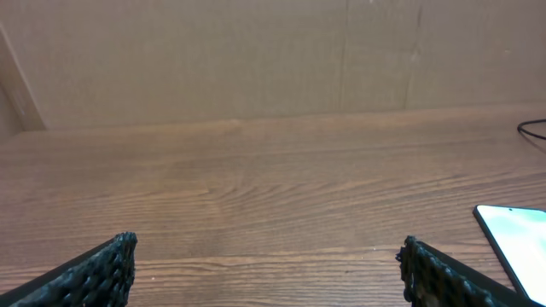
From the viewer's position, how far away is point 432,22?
1.726 ft

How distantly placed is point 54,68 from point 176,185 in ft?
1.236

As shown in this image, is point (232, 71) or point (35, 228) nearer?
point (35, 228)

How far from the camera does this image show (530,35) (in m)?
0.545

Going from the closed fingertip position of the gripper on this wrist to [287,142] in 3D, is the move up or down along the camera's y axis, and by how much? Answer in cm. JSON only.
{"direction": "up", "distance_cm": 5.4}

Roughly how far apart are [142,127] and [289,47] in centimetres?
35.7

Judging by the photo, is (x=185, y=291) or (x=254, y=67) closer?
(x=185, y=291)

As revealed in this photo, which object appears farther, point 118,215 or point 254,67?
point 254,67

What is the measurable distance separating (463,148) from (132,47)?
2.041 feet

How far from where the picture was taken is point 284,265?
0.285 metres

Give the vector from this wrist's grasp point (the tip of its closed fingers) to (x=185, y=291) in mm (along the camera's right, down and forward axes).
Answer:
(-84, 98, 170)

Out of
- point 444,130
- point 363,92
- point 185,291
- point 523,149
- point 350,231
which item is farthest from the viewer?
point 363,92

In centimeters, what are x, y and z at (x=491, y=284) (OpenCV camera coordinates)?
(5.2, 3.1, 6.5)

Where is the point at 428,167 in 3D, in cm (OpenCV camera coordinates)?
(23.6, 2.0, 42.0)

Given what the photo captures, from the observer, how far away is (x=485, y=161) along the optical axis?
42.6 cm

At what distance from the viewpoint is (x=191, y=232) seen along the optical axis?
0.330 meters

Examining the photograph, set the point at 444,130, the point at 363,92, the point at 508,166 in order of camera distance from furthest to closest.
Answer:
the point at 363,92 → the point at 444,130 → the point at 508,166

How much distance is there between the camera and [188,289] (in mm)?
267

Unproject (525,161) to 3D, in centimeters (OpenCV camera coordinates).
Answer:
(38.7, 1.1, 42.0)

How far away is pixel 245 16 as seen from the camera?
0.507 meters

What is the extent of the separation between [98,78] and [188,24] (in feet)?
0.712

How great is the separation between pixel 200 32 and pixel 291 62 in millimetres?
181

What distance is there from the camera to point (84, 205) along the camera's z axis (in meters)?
0.384

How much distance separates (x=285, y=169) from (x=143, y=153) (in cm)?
26.6

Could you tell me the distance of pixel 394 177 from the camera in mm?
403

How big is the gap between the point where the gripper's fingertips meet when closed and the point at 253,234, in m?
0.237

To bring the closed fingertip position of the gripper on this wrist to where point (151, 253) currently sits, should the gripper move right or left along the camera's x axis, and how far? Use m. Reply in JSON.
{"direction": "left", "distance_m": 0.135}
